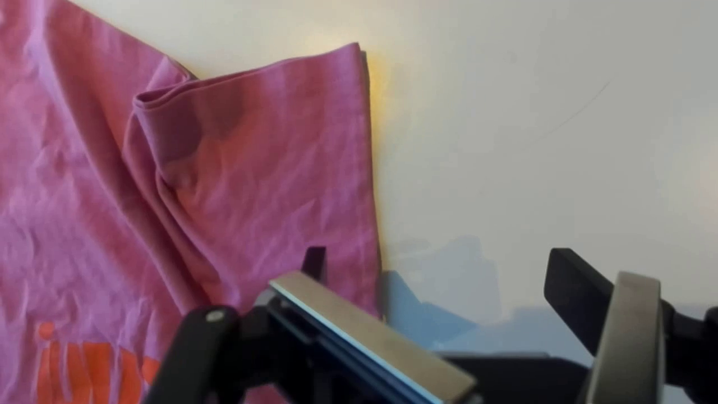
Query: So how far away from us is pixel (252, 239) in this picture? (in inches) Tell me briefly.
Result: Its depth is about 8.6 inches.
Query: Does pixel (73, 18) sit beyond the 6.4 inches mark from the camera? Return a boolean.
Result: True
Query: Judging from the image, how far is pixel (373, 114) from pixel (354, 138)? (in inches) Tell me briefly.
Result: It comes to 0.6 inches.
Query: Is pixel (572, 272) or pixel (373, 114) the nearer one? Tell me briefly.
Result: Closer: pixel (572, 272)
